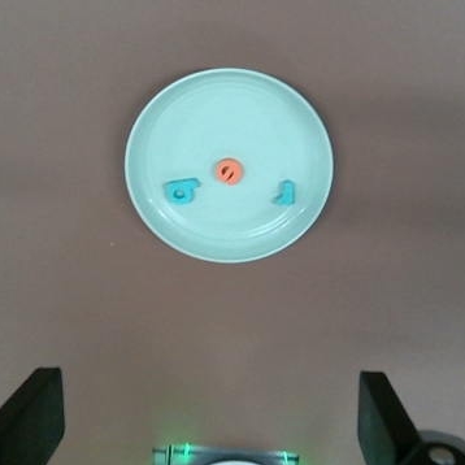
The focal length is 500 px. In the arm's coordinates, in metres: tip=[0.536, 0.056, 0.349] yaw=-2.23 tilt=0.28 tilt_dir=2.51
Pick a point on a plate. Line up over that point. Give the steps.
Plate: at (229, 155)
Going straight down, the gripper lands at: (229, 122)
Offset right in the picture ≈ -0.001 m
Offset up in the picture ≈ -0.033 m
Picture right, in the arm's axes = (cos(yaw), sin(yaw)) = (cos(-2.23), sin(-2.23)) = (-0.612, -0.790)
Picture up, in the arm's axes = (-sin(yaw), cos(yaw)) = (0.790, -0.612)
Move = offset right × picture right + offset up × picture up = -0.001 × (-0.612, -0.790) + (-0.033) × (0.790, -0.612) = (-0.025, 0.021) m
Target = tip + move = (0.536, 0.056) + (-0.025, 0.021) = (0.511, 0.077) m
Length of the move = √((-0.025)² + 0.021²) = 0.033 m
Already lined up (within 0.02 m)? 0.033 ≥ 0.02, so no
